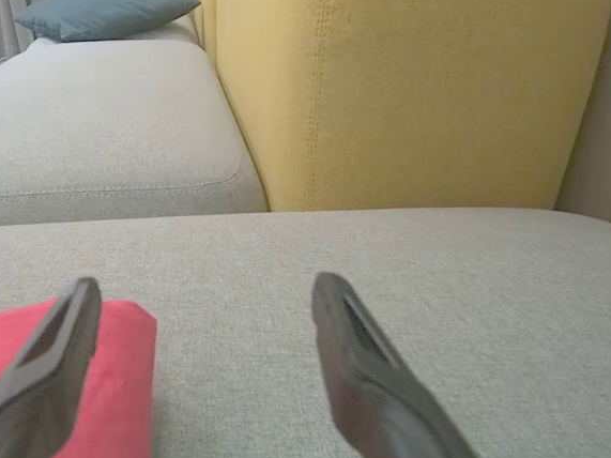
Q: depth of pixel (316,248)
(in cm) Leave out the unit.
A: 38.2
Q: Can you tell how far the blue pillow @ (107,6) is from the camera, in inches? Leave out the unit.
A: 60.9
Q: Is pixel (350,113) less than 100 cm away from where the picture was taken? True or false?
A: true
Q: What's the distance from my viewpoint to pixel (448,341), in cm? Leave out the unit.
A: 29.4
